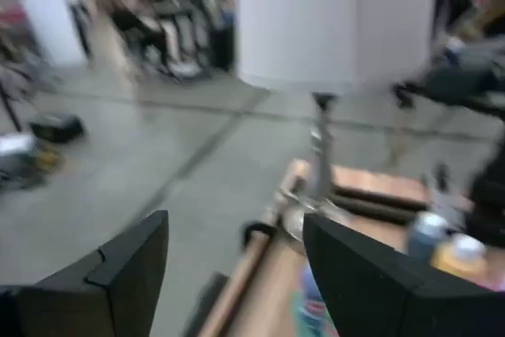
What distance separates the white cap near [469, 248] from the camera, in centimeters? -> 38.7 cm.
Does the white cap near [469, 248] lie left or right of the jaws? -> Right.
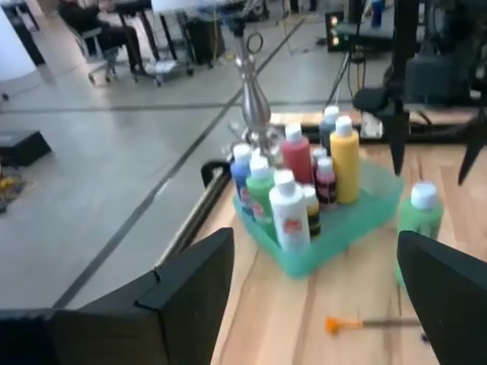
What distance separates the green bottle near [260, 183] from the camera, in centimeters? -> 48.1 cm.
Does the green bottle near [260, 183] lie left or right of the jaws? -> Left.
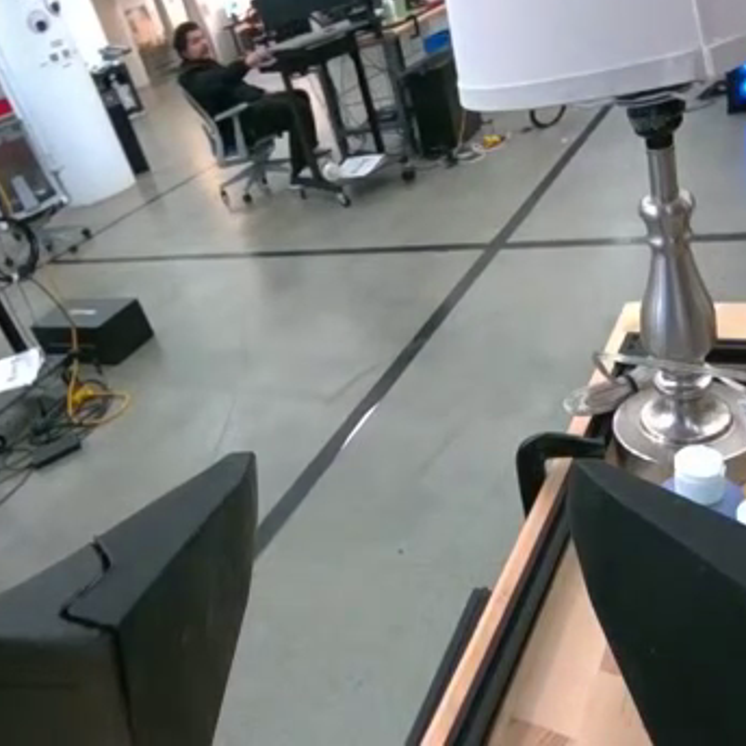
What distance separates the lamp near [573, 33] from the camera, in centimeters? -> 39.4 cm.
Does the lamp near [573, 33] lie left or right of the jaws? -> Right.
